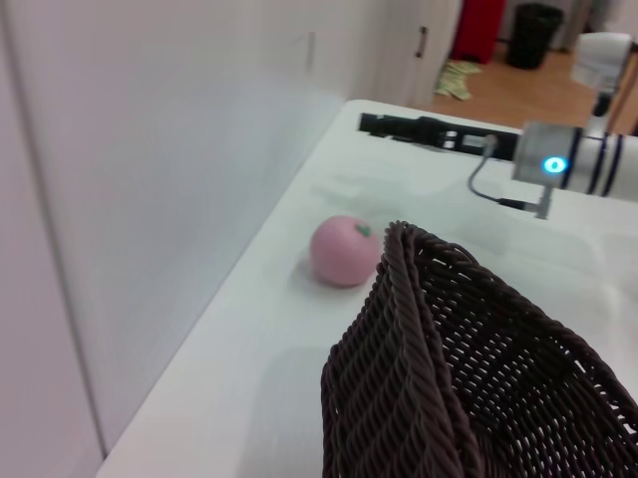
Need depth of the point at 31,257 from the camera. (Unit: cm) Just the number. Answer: 27.2
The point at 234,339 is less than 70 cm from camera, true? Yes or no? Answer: yes
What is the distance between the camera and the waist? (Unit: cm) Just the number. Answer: not in this picture
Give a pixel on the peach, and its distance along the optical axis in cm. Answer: 346,252, 51.8 cm
